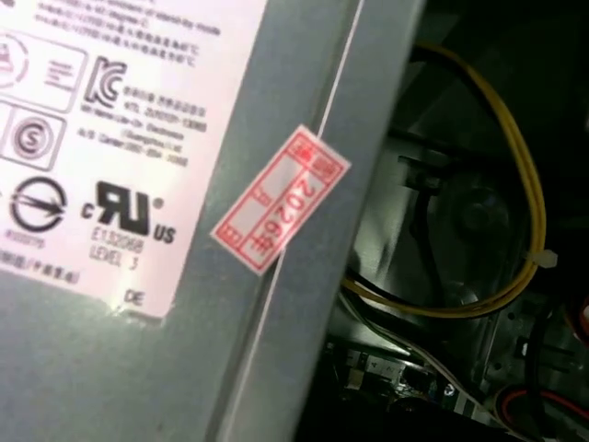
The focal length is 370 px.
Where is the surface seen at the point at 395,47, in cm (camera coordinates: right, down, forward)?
(1.1, -1.9, 3.9)

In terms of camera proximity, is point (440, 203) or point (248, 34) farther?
point (440, 203)

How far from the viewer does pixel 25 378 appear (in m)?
0.037

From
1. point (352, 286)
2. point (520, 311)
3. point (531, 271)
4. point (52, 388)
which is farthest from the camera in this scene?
point (520, 311)

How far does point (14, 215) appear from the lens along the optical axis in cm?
3.8

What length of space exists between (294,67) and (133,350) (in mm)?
34

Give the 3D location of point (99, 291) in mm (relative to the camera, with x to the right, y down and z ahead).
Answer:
(-20, 7, 38)

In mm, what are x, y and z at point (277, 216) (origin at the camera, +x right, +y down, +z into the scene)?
(-2, -1, 38)

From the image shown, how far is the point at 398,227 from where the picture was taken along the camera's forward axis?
0.191 m

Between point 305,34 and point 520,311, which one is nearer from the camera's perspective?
point 305,34

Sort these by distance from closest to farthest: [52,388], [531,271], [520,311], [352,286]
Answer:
[52,388], [531,271], [352,286], [520,311]

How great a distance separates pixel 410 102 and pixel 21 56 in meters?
0.133

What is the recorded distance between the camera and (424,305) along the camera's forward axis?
189mm

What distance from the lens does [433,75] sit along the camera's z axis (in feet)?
0.390

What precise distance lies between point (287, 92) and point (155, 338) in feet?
0.096

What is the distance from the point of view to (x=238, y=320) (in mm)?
38

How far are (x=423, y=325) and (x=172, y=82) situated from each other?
0.180 meters

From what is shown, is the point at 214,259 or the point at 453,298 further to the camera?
the point at 453,298

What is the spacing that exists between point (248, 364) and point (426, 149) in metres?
0.180

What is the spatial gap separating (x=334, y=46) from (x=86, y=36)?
0.088 feet

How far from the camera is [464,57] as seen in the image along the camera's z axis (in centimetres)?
10.2

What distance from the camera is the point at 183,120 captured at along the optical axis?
0.039 metres

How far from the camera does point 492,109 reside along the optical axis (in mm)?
101
